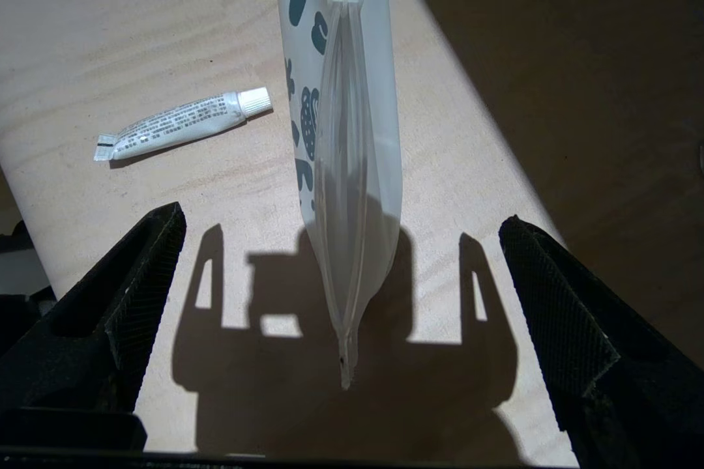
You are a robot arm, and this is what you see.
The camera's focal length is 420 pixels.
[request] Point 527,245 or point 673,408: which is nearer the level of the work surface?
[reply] point 527,245
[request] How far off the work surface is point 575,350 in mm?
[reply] 86 millimeters
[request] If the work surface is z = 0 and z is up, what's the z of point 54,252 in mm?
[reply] 0 millimeters
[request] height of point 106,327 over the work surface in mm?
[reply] 96 millimeters
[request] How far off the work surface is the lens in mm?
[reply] 172 millimeters
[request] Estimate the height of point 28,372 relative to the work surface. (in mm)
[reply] 106 millimeters
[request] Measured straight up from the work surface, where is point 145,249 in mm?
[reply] 79 millimeters
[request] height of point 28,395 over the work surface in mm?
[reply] 110 millimeters
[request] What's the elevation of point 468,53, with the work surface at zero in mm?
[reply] 0 millimeters
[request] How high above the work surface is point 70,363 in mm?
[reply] 104 millimeters
